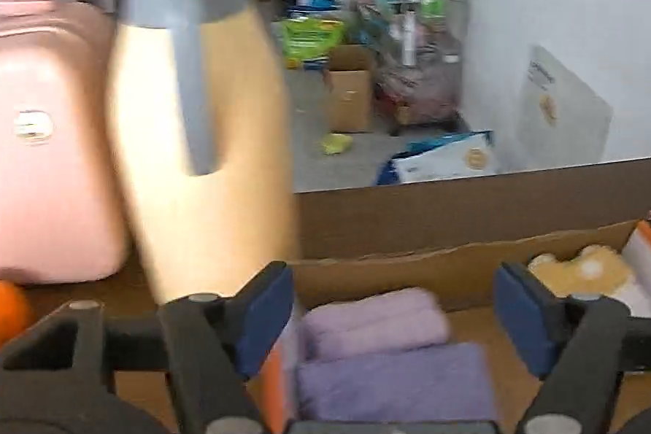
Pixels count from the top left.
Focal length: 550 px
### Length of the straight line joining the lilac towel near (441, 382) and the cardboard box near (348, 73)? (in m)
1.80 metres

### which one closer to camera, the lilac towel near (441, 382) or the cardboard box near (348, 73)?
the lilac towel

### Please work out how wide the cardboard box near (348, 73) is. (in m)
0.17 metres

